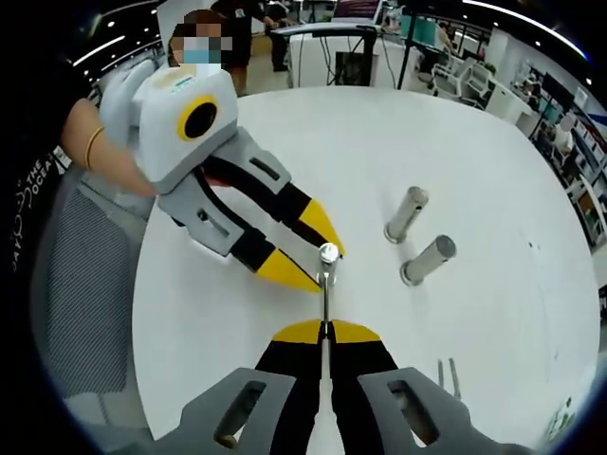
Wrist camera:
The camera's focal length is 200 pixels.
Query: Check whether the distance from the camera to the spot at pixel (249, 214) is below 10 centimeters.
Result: nope
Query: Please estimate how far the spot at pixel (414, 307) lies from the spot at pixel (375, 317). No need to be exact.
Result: 4 centimeters
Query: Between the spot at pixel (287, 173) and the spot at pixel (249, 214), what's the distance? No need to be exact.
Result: 9 centimeters
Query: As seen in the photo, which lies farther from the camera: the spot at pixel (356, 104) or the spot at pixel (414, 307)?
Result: the spot at pixel (356, 104)
